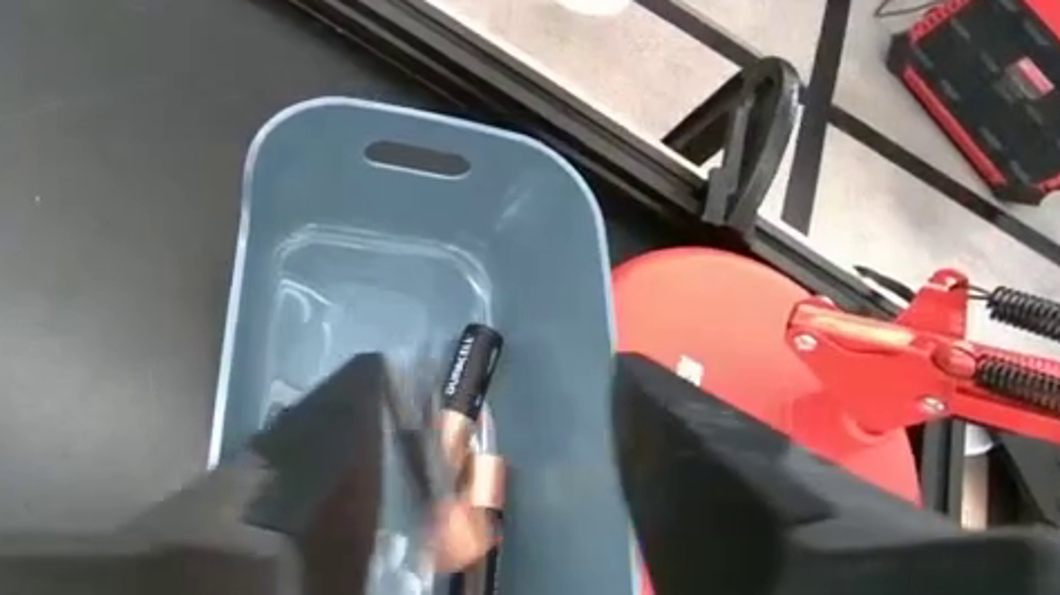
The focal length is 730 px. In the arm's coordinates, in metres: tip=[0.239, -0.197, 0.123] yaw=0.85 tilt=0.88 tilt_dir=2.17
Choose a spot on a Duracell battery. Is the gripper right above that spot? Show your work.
Duracell battery: pixel (481, 341)
Spot straight below the gripper: (333, 519)
Gap right in the image ~ 0.043 m
Gap up in the image ~ 0.057 m
Image right, in the arm's axes = (cos(yaw), sin(yaw)) = (cos(0.85), sin(0.85)) = (0.660, 0.751)
Image up, in the arm's axes = (-sin(yaw), cos(yaw)) = (-0.751, 0.660)
Move = gap right * image right + gap up * image up = 0.043 * (0.660, 0.751) + 0.057 * (-0.751, 0.660) = (-0.014, 0.070) m
Goal = tip + move = (0.239, -0.197) + (-0.014, 0.070) = (0.225, -0.127) m
Distance to move = sqrt((-0.014)**2 + 0.070**2) = 0.071 m
Lined up (within 0.02 m)? 0.071 >= 0.02, so no
